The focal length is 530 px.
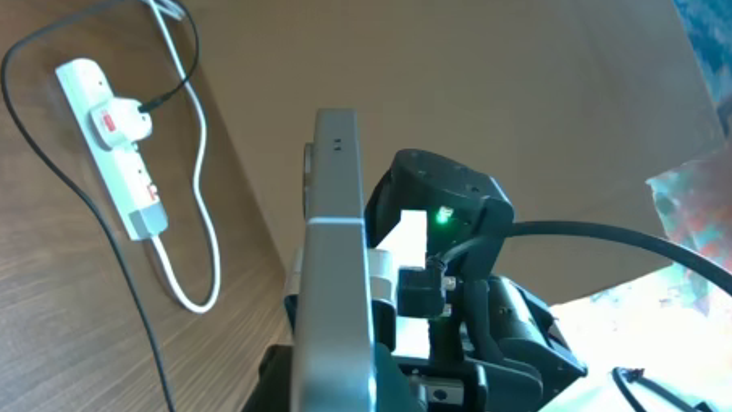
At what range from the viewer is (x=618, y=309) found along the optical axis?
8.039 ft

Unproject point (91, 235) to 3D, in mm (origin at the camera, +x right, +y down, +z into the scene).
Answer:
(-265, 28, 489)

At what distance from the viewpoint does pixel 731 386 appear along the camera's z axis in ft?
8.013

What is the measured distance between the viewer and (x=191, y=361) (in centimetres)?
57.7

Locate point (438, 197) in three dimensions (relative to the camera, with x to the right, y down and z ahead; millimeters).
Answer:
(36, -4, 268)

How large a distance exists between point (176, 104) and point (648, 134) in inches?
29.86

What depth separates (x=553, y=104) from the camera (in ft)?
2.909

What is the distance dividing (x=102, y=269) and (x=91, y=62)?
0.231m

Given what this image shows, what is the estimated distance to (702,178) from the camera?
2284mm

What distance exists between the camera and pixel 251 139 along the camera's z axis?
0.950 meters

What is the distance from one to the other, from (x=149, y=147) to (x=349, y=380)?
2.157 feet

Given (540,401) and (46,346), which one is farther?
(46,346)

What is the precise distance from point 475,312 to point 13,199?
0.374 m

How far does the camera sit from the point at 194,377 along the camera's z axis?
1.878ft

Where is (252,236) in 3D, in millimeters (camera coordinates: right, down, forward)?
(-193, 52, 885)

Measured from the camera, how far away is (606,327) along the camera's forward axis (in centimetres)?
246.8

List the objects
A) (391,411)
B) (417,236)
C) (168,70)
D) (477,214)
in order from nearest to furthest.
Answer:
(391,411), (417,236), (477,214), (168,70)

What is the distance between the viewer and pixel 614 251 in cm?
92.6

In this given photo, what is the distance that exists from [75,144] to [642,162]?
0.840 meters

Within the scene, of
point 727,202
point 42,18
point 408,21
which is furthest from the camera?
point 727,202

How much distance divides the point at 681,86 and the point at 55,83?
89.9 centimetres

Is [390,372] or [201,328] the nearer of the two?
[390,372]

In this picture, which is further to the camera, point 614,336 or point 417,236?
point 614,336
